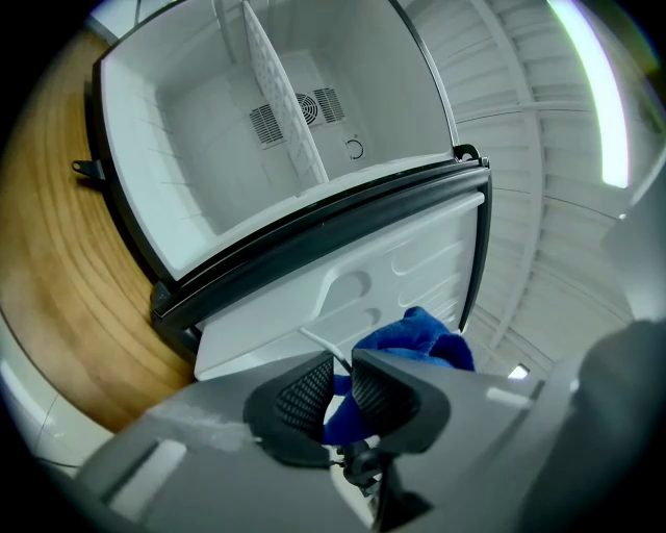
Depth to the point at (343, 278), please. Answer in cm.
About 15.8cm
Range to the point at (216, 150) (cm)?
About 23.3cm
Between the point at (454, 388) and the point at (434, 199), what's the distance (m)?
About 0.161m
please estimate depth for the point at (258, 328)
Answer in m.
About 0.107m
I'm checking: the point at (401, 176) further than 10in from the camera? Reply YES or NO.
NO
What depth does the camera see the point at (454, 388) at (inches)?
About 1.8in
